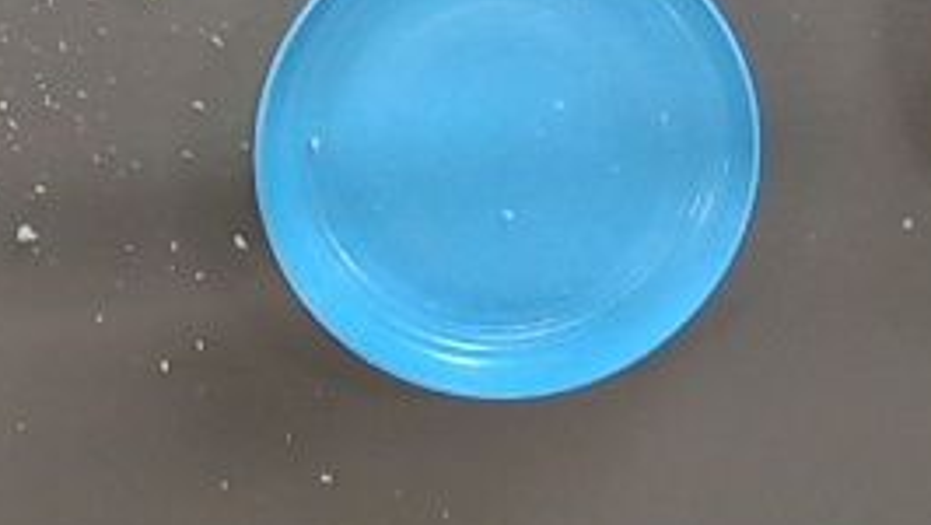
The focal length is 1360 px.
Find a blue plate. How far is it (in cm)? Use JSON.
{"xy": [509, 131], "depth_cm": 54.6}
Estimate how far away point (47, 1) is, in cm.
54.6
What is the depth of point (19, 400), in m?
0.572
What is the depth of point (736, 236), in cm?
53.4
